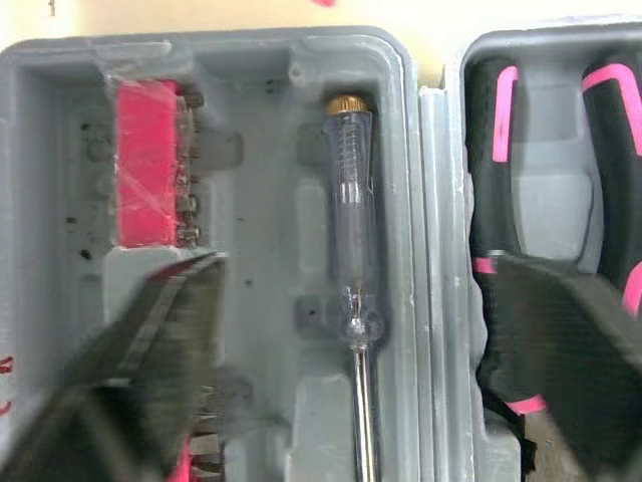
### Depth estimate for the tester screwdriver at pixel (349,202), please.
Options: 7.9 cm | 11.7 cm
11.7 cm

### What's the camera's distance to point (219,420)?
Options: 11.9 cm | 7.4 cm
11.9 cm

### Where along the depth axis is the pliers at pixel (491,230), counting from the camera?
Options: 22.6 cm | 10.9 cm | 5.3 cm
10.9 cm

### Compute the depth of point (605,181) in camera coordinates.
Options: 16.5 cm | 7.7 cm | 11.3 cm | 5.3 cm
11.3 cm

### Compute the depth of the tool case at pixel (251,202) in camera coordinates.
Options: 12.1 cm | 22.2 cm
12.1 cm

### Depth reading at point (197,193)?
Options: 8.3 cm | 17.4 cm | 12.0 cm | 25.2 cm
12.0 cm

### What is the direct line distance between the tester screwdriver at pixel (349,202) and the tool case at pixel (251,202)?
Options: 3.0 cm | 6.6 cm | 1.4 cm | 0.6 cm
3.0 cm

